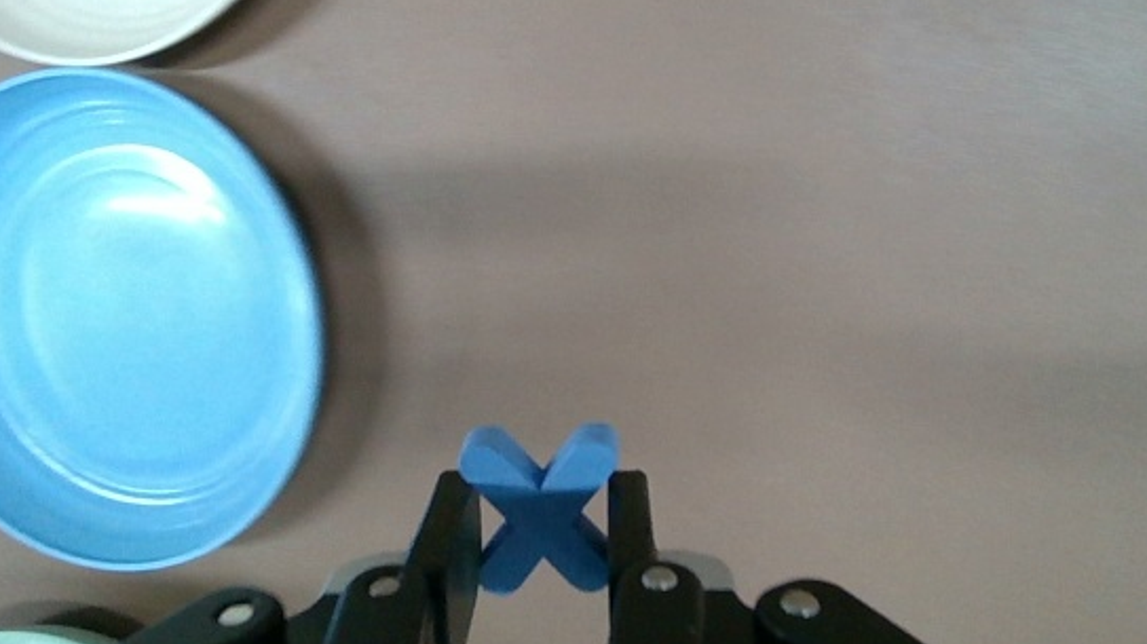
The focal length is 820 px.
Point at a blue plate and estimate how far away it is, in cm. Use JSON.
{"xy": [119, 343], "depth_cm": 34.4}
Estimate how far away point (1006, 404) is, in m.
0.28
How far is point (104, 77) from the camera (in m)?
0.31
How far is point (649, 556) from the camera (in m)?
0.13
